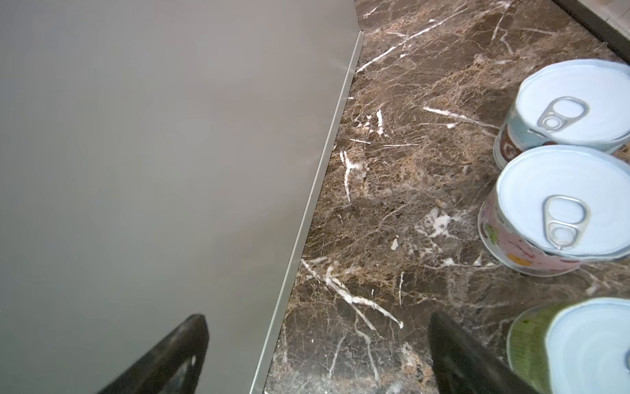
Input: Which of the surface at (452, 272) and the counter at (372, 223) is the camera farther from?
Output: That's the counter at (372, 223).
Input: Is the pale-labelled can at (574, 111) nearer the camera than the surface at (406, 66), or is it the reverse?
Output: The pale-labelled can at (574, 111).
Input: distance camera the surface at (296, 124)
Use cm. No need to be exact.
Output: The surface at (296, 124) sits about 23cm away.
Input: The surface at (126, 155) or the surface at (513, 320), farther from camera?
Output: The surface at (513, 320) is deeper.
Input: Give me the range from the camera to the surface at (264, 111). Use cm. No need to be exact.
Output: That's 19cm.
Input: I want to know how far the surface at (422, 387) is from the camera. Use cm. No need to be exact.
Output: Around 18cm.
